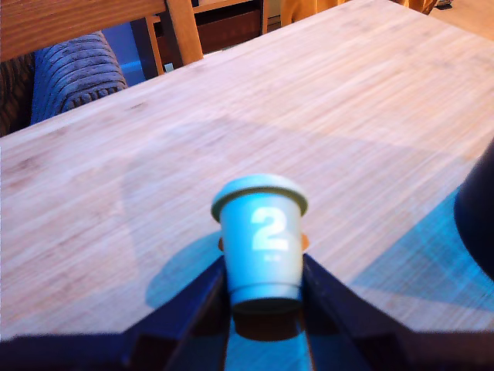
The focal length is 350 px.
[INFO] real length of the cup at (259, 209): 4.3 cm
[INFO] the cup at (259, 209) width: 2.6 cm
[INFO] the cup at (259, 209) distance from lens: 11.1 cm
